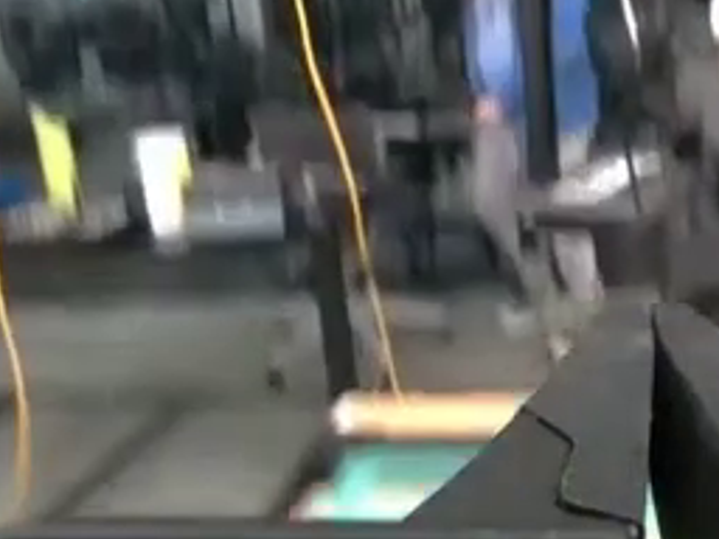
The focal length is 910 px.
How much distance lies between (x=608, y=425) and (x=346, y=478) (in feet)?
2.573

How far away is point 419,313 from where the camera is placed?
3.031 m

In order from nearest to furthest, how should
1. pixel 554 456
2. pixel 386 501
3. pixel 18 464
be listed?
pixel 554 456 < pixel 386 501 < pixel 18 464

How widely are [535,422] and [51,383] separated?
128.36 inches

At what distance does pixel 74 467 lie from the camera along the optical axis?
2.619 m

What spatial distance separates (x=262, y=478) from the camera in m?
2.391

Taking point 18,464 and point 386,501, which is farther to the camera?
point 18,464

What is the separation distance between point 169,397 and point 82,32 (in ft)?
4.234

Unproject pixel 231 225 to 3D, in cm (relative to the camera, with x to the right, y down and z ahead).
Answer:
(-25.3, -9.5, 201.4)

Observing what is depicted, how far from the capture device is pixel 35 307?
386.3cm

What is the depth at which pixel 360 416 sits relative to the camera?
96.4cm

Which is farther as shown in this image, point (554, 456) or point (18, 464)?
point (18, 464)

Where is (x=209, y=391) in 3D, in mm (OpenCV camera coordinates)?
(-424, 359, 2931)

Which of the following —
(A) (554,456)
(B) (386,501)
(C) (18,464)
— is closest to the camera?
(A) (554,456)

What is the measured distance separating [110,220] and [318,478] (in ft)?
4.484

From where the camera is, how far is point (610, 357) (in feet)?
0.282

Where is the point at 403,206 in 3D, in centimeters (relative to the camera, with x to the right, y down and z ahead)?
(12.3, -16.8, 243.7)

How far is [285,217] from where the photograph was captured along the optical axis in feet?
6.577

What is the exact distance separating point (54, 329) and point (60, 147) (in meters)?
1.520

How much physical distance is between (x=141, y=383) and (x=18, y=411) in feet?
1.110

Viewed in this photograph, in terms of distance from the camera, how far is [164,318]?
3.611 meters

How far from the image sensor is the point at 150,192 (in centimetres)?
206.5
